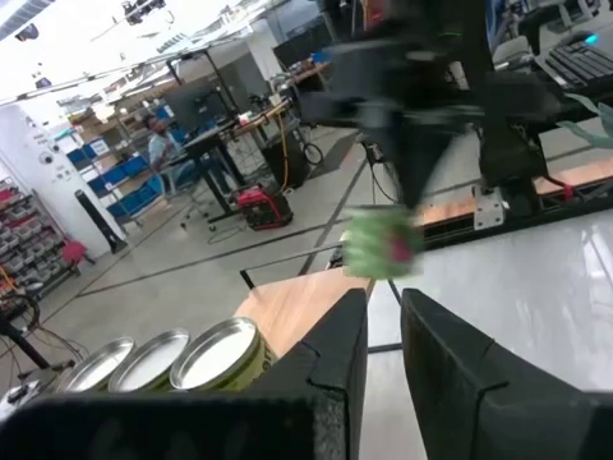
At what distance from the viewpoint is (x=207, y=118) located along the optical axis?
461.5 centimetres

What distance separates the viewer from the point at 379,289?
27.85 inches

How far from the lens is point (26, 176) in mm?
4972

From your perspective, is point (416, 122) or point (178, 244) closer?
point (416, 122)

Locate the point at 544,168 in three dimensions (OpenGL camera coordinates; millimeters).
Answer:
(384, 100, -631)

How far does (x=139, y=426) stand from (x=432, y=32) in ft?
0.991

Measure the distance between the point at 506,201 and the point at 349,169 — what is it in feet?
12.513

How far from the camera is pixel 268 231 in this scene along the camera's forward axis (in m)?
3.892

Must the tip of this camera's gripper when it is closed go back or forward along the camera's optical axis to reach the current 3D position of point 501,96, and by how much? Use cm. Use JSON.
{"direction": "forward", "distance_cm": 13.7}

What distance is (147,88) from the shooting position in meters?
5.435

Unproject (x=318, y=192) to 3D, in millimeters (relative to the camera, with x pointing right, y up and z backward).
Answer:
(133, 385, -4264)

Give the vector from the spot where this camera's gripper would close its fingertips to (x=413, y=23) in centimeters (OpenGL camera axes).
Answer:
(5.2, 16.0, -16.6)

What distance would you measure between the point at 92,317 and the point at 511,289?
4266 mm

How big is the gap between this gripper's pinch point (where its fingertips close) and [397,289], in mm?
596

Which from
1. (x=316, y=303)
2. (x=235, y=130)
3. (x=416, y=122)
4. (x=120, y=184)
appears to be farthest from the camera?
(x=120, y=184)

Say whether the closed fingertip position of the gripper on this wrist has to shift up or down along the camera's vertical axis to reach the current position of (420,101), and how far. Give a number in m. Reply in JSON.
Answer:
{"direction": "up", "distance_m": 0.110}

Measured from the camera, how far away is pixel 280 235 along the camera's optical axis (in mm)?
3670

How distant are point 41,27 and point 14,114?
1037 mm

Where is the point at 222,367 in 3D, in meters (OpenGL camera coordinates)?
(-0.055, -0.092, -0.282)

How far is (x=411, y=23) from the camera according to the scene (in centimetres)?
27.4

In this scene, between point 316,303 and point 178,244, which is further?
point 178,244

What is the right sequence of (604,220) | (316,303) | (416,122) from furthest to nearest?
(604,220) → (316,303) → (416,122)

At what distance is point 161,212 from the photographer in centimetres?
577.1

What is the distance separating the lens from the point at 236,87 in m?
5.156

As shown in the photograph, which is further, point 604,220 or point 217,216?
point 217,216

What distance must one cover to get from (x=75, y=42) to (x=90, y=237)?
7.581 ft

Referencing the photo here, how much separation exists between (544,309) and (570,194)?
255 millimetres
